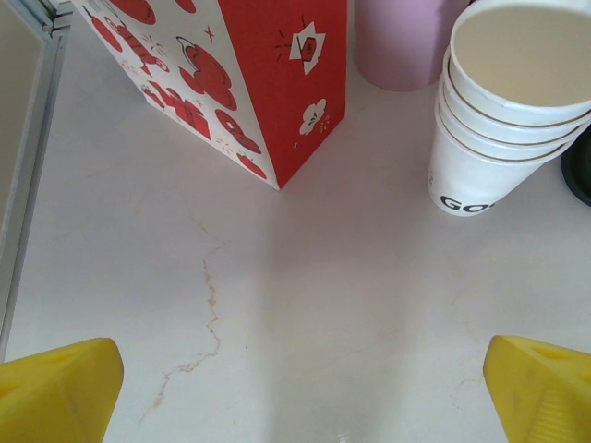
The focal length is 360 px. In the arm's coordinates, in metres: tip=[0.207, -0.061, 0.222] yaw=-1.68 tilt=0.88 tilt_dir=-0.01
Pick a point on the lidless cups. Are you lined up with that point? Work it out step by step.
Lidless cups: pixel (508, 120)
Where the gripper would land if lowered straight down: (335, 374)
Gap right in the picture ~ 0.102 m
Gap up in the picture ~ 0.117 m
Picture right, in the arm's axes = (cos(yaw), sin(yaw)) = (cos(-1.68), sin(-1.68)) = (-0.109, -0.994)
Picture up, in the arm's axes = (-sin(yaw), cos(yaw)) = (0.994, -0.109)
Move = gap right * picture right + gap up * picture up = 0.102 * (-0.109, -0.994) + 0.117 * (0.994, -0.109) = (0.105, -0.114) m
New position = tip + move = (0.207, -0.061) + (0.105, -0.114) = (0.312, -0.175) m
Length of the move = sqrt(0.105**2 + (-0.114)**2) = 0.155 m
Lined up (within 0.02 m)? 0.155 >= 0.02, so no
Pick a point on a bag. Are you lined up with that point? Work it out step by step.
Bag: pixel (249, 82)
Where the gripper would land if lowered straight down: (335, 374)
Gap right in the picture ~ -0.040 m
Gap up in the picture ~ 0.169 m
Picture right, in the arm's axes = (cos(yaw), sin(yaw)) = (cos(-1.68), sin(-1.68)) = (-0.109, -0.994)
Picture up, in the arm's axes = (-sin(yaw), cos(yaw)) = (0.994, -0.109)
Move = gap right * picture right + gap up * picture up = -0.040 * (-0.109, -0.994) + 0.169 * (0.994, -0.109) = (0.172, 0.021) m
New position = tip + move = (0.207, -0.061) + (0.172, 0.021) = (0.379, -0.040) m
Length of the move = sqrt(0.172**2 + 0.021**2) = 0.173 m
Lined up (within 0.02 m)? 0.173 >= 0.02, so no
